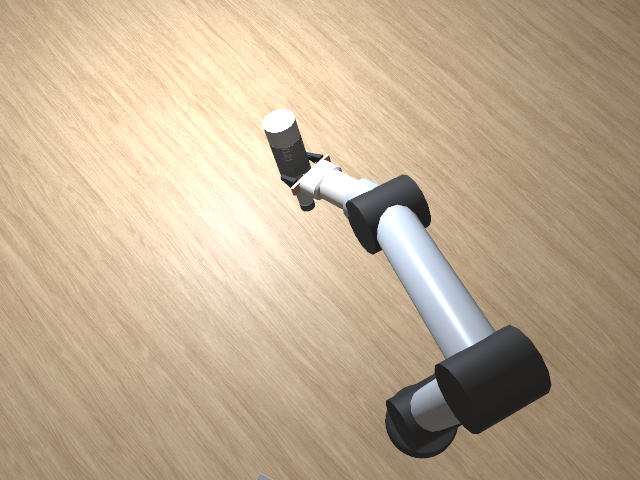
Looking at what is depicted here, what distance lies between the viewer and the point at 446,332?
3.477ft

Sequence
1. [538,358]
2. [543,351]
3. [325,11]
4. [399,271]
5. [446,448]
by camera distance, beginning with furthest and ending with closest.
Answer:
[325,11] > [543,351] > [446,448] > [399,271] > [538,358]

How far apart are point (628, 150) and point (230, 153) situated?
89.6cm

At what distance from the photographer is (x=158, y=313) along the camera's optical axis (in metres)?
1.562

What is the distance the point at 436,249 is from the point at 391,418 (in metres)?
0.384

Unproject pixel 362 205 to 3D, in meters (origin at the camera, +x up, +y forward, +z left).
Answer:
(0.058, 1.294, -0.071)

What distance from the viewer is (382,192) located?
130.9 centimetres

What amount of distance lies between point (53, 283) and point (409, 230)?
2.565 ft

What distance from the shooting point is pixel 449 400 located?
103.5 cm

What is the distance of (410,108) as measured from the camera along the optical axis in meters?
1.790

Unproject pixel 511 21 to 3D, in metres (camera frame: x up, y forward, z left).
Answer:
(0.538, 1.908, -0.472)

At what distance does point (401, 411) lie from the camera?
133.6 centimetres

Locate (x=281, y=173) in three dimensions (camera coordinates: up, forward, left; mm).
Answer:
(125, 1459, 73)

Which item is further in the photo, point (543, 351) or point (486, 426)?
point (543, 351)

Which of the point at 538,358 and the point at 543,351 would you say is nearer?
the point at 538,358

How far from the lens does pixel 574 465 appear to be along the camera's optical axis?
144.1 cm

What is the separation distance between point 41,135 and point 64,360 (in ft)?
1.768

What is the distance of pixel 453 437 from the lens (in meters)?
1.428

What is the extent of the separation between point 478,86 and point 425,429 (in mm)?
864

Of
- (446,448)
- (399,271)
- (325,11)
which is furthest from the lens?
(325,11)

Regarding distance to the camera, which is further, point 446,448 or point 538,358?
point 446,448

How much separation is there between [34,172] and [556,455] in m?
1.230

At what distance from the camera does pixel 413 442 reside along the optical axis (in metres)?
1.342
